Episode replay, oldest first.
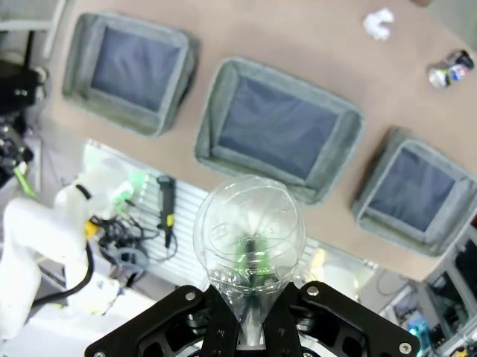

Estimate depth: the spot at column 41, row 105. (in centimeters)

164.3

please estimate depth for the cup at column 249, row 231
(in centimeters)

11.5

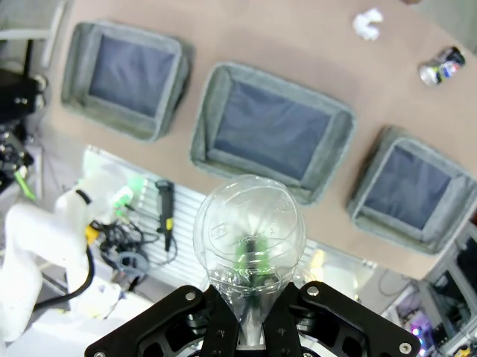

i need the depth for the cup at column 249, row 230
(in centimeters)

11.7

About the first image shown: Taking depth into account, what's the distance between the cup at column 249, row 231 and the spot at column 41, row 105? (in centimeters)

222.0

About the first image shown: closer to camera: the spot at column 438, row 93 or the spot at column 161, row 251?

spot at column 438, row 93

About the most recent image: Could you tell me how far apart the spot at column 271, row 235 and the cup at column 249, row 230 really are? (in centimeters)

1.0

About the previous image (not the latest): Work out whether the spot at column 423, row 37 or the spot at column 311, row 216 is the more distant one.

spot at column 311, row 216

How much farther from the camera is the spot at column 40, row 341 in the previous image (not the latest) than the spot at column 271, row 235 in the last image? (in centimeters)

62.8

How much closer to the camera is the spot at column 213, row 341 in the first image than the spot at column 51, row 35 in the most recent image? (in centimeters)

128.2

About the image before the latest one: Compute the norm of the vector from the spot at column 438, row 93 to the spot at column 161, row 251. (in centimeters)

96.4

